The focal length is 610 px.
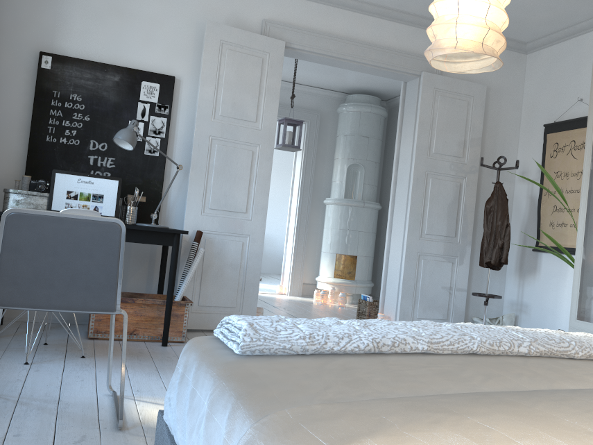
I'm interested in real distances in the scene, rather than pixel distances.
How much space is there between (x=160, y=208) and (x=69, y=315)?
101cm

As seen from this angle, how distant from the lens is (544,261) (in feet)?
17.4

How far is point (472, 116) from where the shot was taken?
551 centimetres

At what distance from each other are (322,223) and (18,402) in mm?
6072

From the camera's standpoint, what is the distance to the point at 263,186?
4.89 meters

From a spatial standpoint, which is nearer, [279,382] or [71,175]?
[279,382]

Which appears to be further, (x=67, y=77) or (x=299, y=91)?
(x=299, y=91)

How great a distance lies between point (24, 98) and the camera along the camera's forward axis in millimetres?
4408

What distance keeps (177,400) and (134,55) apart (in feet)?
12.6

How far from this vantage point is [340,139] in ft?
26.6

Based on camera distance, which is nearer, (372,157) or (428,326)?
(428,326)

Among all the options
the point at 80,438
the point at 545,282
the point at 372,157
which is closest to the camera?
the point at 80,438

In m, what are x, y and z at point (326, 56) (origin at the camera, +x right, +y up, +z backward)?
(0.25, 1.39, -5.15)

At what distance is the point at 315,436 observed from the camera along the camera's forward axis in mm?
811

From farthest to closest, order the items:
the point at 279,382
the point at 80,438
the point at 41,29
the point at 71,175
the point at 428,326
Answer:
the point at 41,29 → the point at 71,175 → the point at 80,438 → the point at 428,326 → the point at 279,382

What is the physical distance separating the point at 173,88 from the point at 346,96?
13.0 feet

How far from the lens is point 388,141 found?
859 cm

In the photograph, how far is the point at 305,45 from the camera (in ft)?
16.5

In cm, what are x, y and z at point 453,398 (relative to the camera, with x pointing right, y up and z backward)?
(24, -27, -93)

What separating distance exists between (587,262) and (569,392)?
5.89 m

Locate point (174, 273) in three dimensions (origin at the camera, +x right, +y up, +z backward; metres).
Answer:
(-0.79, -0.33, -4.03)

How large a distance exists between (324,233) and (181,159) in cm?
363

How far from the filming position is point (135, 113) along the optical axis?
4.59 meters
